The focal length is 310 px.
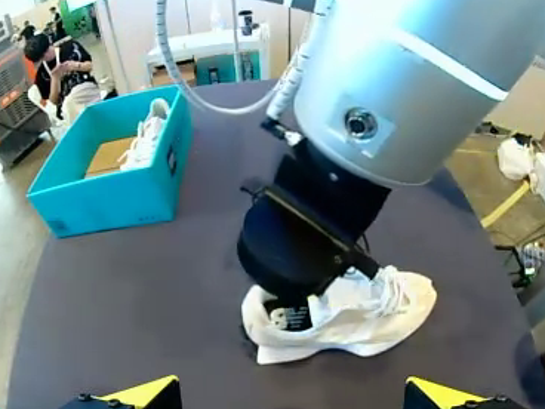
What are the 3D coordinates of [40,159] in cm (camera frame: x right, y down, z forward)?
(-225.7, -56.3, 244.3)

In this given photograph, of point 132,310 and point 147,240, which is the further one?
point 147,240

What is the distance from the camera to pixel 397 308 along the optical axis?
375 mm

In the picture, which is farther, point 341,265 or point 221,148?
point 221,148

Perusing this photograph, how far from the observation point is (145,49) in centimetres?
228.3

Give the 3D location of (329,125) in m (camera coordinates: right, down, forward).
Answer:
(0.027, -0.039, 0.147)

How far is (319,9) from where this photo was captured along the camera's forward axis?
127 mm

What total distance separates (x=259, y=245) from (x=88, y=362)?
1.395 feet

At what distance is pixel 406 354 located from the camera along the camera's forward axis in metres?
0.392

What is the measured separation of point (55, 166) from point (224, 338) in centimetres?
55.8

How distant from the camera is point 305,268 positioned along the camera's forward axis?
183 mm

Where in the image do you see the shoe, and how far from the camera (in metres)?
(341, 314), 0.351 metres

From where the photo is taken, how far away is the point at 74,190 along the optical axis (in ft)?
1.672

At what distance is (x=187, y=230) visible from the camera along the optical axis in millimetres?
585

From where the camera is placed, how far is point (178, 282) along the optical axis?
0.503 metres

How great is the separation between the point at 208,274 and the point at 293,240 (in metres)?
0.353

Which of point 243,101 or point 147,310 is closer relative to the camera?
point 147,310

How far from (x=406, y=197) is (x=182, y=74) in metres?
1.712
